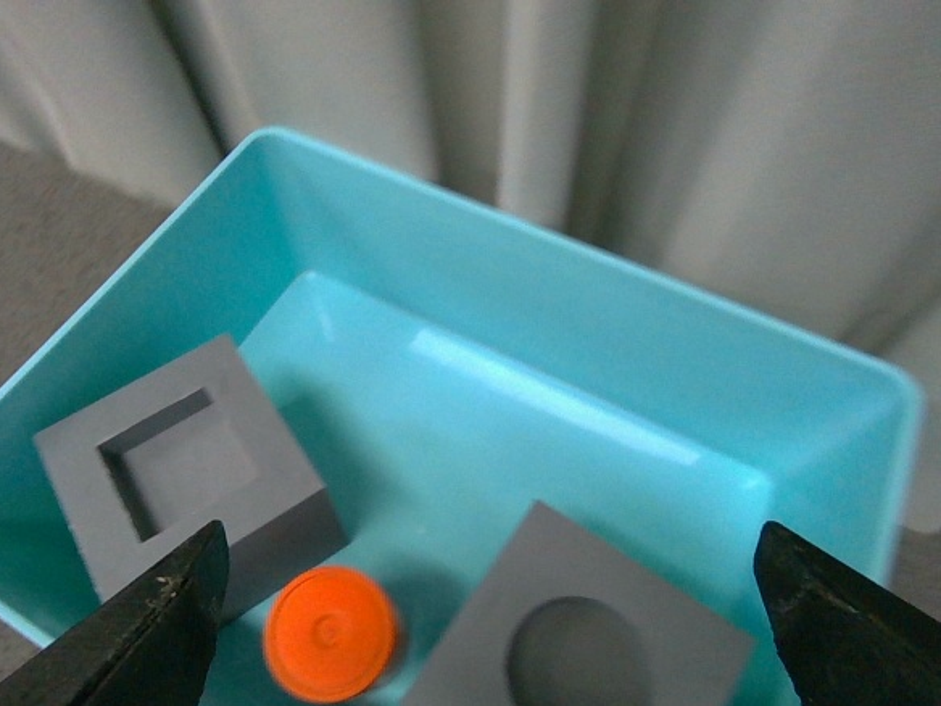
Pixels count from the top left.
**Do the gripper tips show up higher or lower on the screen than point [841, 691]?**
higher

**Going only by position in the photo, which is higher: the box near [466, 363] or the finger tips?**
the box near [466, 363]

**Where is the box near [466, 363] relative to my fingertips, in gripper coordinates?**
right: 1.4 cm, down: 9.9 cm and forward: 25.2 cm

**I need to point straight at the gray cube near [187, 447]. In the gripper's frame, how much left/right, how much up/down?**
left: 11.0 cm and down: 8.6 cm

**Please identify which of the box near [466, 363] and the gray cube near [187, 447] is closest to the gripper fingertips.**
the gray cube

